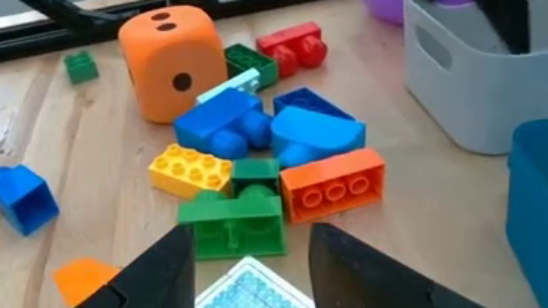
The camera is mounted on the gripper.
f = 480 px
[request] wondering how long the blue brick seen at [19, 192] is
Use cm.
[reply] ~5.5 centimetres
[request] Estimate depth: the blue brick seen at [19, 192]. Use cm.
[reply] ~33.9 centimetres
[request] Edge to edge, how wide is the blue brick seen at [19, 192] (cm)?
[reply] ~3.7 centimetres
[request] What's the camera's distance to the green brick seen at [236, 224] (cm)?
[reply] ~28.6 centimetres
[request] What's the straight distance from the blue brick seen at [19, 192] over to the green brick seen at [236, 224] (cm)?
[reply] ~16.0 centimetres
